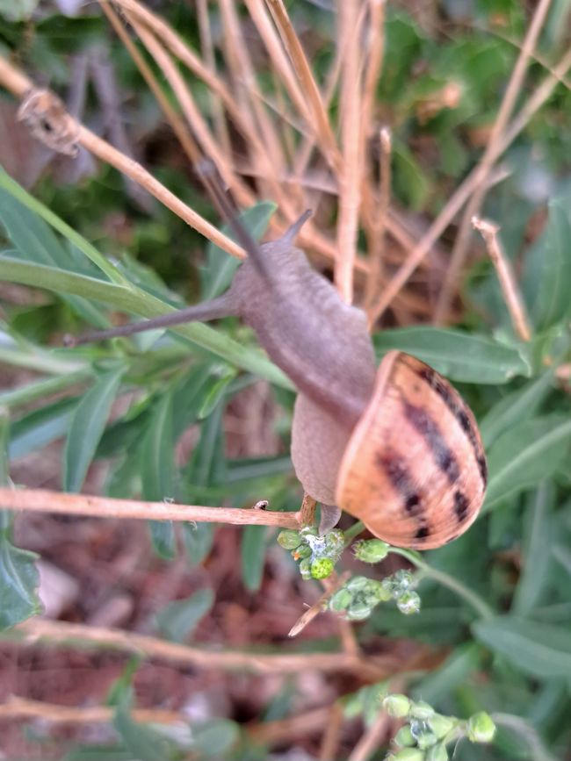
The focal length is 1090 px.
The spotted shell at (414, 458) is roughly twenty millimetres across.
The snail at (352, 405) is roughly seventeen millimetres across.
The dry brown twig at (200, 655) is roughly three millimetres across.
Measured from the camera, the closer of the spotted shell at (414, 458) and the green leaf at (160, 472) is the spotted shell.
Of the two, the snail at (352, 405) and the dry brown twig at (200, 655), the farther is the dry brown twig.
